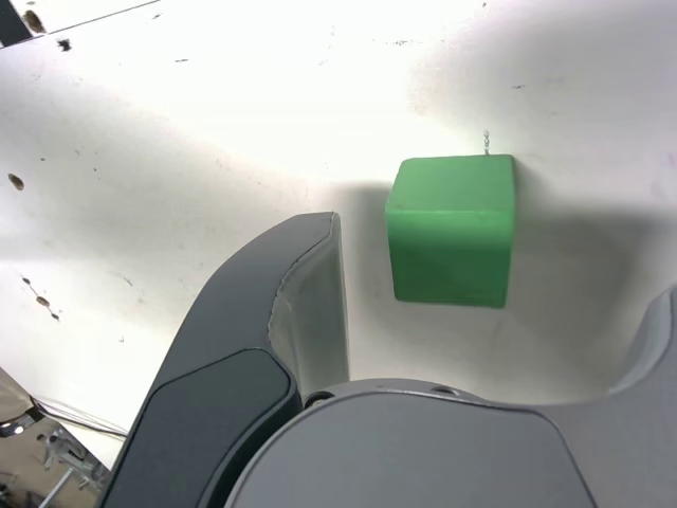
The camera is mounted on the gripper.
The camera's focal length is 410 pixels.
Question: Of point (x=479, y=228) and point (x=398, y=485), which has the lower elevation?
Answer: point (x=479, y=228)

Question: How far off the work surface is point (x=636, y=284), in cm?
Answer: 0.0 cm

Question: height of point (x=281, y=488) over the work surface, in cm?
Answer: 13.2 cm

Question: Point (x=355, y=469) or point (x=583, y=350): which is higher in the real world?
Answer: point (x=355, y=469)

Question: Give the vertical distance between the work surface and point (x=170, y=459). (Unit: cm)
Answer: 13.1 cm

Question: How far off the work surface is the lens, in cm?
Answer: 15.1 cm

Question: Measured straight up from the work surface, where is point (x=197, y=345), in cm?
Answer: 11.0 cm

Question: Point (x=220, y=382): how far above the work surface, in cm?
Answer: 11.7 cm

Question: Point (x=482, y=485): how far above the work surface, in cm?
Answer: 12.6 cm

